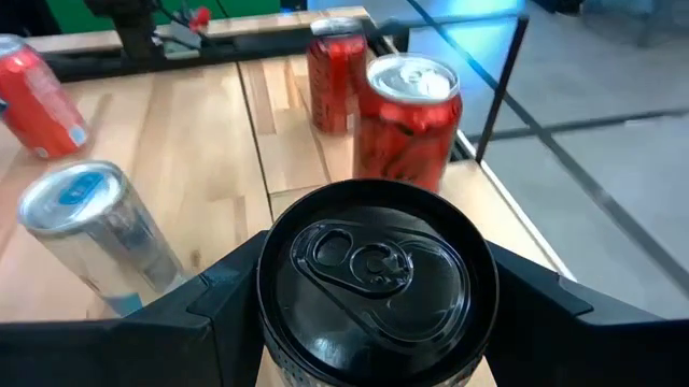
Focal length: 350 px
The move that takes the tool tip to the can seen at (410, 101), in its own frame, is 2.7 cm to the right, 3.4 cm up and 10.1 cm forward.
